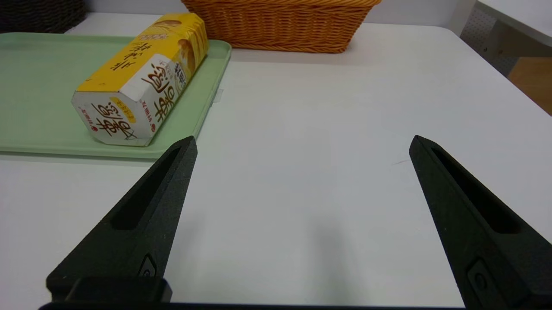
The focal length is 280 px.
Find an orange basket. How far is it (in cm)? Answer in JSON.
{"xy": [280, 23], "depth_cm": 40.7}
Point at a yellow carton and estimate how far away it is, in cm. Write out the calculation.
Location: (142, 77)
Edge pixels: (122, 49), (172, 108)
Size in pixels = sqrt((172 - 122)^2 + (108 - 49)^2) = 77 px
Real size: about 7.5 cm
Depth = focal length * real size / size in pixels = 280 * 7.5 / 77 = 27.3 cm
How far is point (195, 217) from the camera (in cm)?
21.7
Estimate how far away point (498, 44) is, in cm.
79.0
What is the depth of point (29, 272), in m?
0.18
